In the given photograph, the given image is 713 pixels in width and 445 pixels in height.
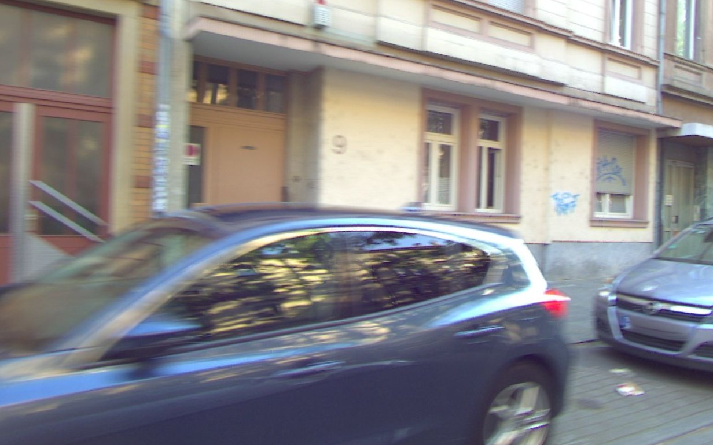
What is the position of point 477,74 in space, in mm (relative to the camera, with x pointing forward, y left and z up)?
(9206, -1968, 2321)

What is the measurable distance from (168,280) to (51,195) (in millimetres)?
4182

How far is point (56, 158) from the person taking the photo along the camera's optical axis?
6.82 metres

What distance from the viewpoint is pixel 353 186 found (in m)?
8.92

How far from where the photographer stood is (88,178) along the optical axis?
702 centimetres

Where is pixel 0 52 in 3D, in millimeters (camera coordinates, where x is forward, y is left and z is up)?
(6428, 4009, 1839)

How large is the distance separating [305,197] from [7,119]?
3.98m

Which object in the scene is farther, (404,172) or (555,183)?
(555,183)

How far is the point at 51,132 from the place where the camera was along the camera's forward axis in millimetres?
6776

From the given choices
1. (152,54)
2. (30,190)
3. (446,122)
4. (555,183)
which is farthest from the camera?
(555,183)

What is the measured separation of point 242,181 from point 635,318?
5.65 m

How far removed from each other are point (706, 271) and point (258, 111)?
20.6ft

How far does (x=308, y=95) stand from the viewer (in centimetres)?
880

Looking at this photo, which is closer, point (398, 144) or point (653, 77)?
point (398, 144)

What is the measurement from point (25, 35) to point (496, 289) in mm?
6258

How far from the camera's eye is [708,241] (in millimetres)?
7007

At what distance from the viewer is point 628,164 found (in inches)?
511

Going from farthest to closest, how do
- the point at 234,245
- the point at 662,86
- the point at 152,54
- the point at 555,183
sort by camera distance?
the point at 662,86
the point at 555,183
the point at 152,54
the point at 234,245

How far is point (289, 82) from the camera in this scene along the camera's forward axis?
8821 millimetres

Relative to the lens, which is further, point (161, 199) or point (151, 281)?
point (161, 199)

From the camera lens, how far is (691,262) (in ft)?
18.2

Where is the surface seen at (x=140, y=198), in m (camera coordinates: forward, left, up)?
(7.19, 2.71, 0.29)

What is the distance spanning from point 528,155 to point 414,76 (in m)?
3.07
